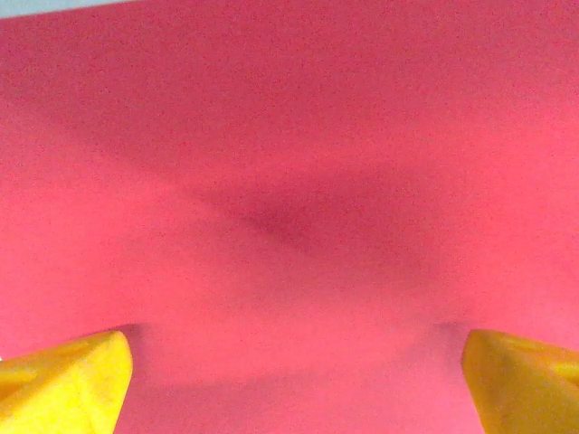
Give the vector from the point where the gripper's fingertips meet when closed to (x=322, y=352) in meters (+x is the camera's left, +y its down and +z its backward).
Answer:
(-0.008, 0.007, -0.015)

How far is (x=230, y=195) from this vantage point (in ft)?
0.294

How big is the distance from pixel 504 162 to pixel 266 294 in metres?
0.071

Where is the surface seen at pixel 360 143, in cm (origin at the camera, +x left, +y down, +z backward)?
(-1.7, -1.7, -8.5)

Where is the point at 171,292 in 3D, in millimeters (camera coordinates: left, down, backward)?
(33, 21, -100)

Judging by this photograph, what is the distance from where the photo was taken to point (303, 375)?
11.2 cm

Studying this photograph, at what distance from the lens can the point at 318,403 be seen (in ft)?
0.385

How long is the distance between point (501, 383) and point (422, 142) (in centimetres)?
5.7

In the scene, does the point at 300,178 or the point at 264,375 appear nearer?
the point at 300,178

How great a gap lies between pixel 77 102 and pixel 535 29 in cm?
10.3

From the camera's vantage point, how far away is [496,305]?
10.3 cm

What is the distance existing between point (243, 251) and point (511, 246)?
2.86 inches

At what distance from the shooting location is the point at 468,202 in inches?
3.59

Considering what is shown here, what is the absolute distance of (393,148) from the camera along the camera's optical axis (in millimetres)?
86

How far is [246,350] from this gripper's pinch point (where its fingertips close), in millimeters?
22

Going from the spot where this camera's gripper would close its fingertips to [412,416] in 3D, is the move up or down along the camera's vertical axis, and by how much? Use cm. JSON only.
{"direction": "down", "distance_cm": 3.3}

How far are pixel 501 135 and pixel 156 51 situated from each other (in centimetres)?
8.2

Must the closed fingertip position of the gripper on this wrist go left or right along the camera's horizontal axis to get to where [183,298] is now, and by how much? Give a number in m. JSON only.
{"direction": "left", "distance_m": 0.032}

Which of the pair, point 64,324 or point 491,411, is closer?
point 491,411

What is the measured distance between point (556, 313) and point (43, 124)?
148 mm

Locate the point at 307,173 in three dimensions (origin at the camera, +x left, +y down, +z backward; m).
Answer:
(-0.004, -0.011, -0.088)

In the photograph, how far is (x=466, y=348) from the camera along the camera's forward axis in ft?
0.304

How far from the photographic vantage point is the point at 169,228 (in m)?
0.093

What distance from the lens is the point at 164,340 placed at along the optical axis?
0.107 meters
